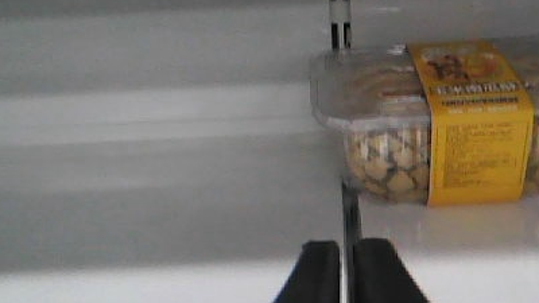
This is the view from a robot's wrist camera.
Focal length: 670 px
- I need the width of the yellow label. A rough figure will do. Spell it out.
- Seven centimetres.
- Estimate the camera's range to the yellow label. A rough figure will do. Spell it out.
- Forty-eight centimetres.
